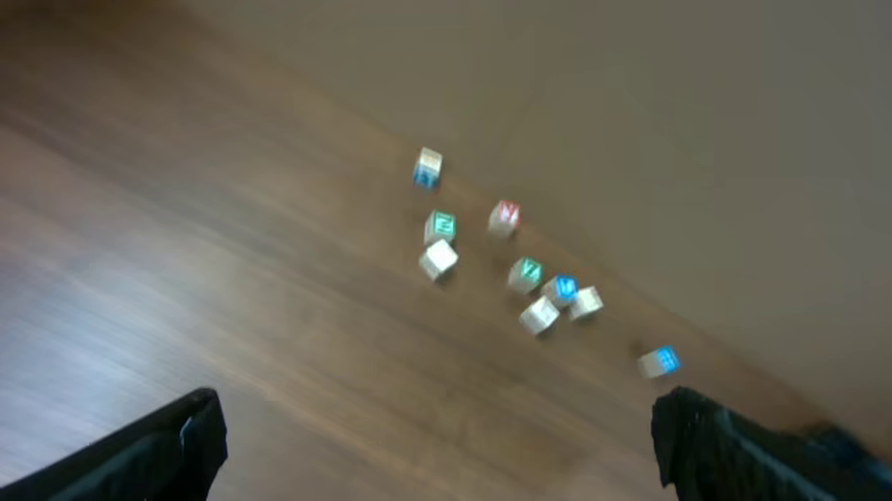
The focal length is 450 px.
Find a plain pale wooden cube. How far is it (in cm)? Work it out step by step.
Position in the image: (438, 259)
Edge pixels: (425, 272), (450, 247)
Apparent size = sqrt((450 - 425)^2 + (272 - 247)^2) = 35 px
Actual size: about 4.4 cm
Depth = focal length * actual size / apparent size = 450 * 4.4 / 35 = 56.6 cm
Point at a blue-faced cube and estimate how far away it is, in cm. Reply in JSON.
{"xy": [441, 221], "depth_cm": 57.2}
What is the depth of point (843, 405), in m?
0.704
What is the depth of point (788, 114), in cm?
43.6
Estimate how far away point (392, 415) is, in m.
0.457
